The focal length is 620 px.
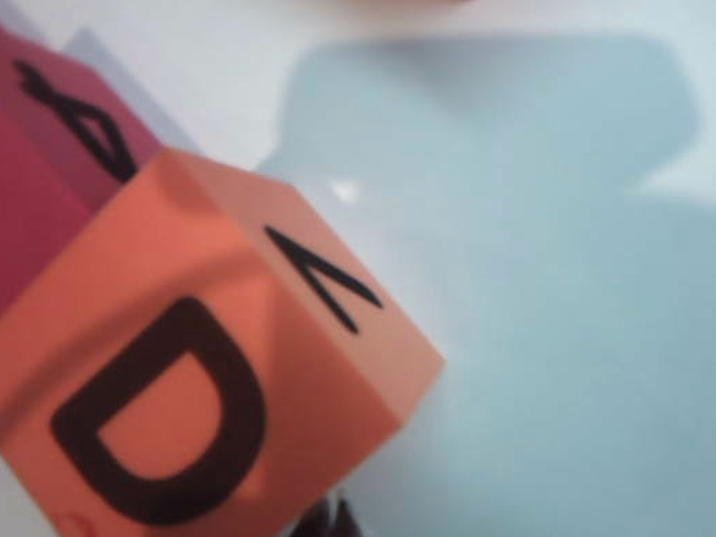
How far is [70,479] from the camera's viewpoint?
0.090 meters

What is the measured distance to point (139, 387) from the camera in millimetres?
87

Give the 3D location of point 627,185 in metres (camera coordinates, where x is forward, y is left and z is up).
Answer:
(0.121, -0.053, 0.016)

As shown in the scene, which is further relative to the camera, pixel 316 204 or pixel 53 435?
pixel 316 204

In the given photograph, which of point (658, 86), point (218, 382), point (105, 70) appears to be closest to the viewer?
point (218, 382)

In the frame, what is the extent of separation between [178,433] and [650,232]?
0.304 feet

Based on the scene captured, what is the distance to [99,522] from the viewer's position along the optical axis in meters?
0.090

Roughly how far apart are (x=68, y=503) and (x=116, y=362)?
22mm

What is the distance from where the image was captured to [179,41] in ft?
0.466

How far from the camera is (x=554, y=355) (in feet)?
0.409

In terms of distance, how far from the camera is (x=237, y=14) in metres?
0.139

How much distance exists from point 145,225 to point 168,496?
1.46 inches

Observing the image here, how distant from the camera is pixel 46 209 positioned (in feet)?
0.302

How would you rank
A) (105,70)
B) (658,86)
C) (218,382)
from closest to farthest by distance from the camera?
1. (218,382)
2. (658,86)
3. (105,70)

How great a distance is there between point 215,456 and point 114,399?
0.016 meters

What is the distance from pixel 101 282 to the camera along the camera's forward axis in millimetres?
88

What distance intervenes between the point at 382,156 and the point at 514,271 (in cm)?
3.7

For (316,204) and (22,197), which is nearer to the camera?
(22,197)

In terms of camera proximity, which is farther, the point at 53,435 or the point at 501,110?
the point at 501,110

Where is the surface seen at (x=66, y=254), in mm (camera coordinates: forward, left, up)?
(89, 40, 2)

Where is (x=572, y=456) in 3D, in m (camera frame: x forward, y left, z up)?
(0.124, -0.043, -0.038)

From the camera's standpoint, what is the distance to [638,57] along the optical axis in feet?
0.392

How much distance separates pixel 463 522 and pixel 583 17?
0.105 m
